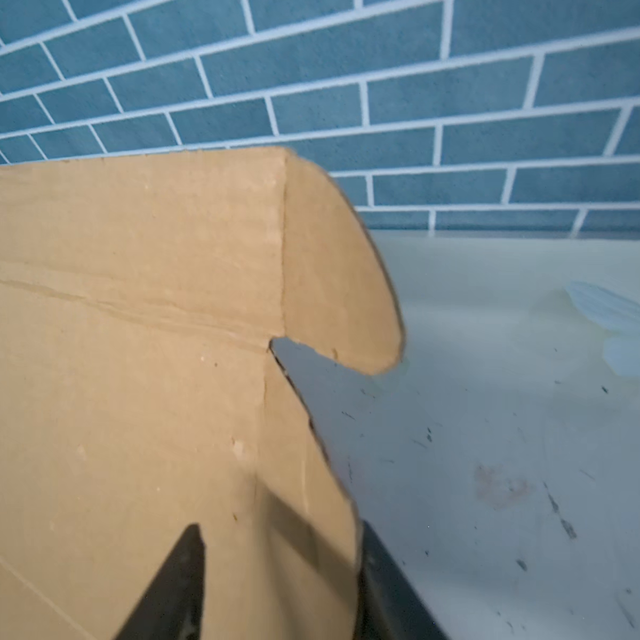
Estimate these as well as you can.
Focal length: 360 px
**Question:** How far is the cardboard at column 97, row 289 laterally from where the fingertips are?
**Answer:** left by 5.8 cm

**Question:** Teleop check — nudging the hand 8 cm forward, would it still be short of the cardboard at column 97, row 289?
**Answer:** no

